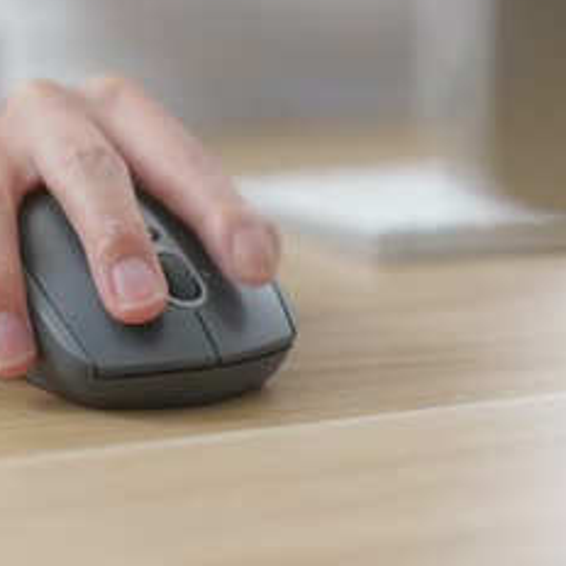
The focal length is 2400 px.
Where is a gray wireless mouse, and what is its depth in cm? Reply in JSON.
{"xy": [157, 350], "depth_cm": 63.6}
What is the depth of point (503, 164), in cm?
81.1
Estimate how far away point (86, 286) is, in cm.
65.2
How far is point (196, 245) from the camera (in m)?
0.69
